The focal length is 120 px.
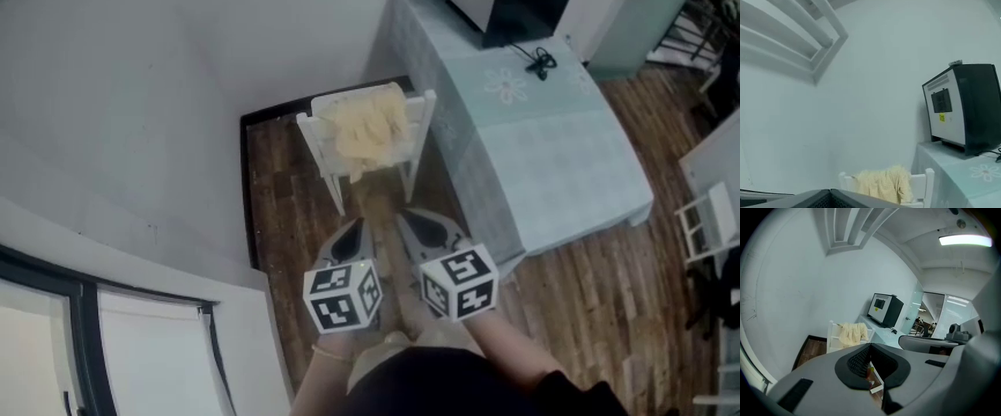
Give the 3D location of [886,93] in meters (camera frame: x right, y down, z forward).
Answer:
(0.146, -0.095, 1.168)

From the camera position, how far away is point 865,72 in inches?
48.09

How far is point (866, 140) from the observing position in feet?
3.742

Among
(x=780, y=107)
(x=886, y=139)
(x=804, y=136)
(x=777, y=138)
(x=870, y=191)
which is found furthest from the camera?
(x=886, y=139)

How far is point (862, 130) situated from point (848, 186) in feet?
2.485

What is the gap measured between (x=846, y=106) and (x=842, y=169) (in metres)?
0.700

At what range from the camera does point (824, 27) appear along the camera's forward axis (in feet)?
4.548

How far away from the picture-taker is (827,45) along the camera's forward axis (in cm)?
131.0

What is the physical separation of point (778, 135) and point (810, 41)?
114.5 centimetres

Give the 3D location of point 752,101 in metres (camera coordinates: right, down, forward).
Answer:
(-0.703, -0.065, 0.495)

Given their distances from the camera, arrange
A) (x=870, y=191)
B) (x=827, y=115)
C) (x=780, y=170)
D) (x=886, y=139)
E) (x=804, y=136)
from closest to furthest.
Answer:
1. (x=870, y=191)
2. (x=780, y=170)
3. (x=804, y=136)
4. (x=886, y=139)
5. (x=827, y=115)

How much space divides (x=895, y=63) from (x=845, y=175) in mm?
1082

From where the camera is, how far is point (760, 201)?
42mm

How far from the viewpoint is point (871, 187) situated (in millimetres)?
343

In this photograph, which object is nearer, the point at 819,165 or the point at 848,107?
the point at 819,165

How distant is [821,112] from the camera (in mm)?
1230

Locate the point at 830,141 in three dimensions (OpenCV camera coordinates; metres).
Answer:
(-0.431, 0.404, 1.186)

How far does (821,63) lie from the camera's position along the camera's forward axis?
1320 millimetres

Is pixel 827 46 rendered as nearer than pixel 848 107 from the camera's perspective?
No

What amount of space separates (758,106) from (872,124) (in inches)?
38.40

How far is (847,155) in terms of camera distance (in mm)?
1143

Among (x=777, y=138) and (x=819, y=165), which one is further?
(x=819, y=165)

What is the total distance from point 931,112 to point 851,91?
0.751m
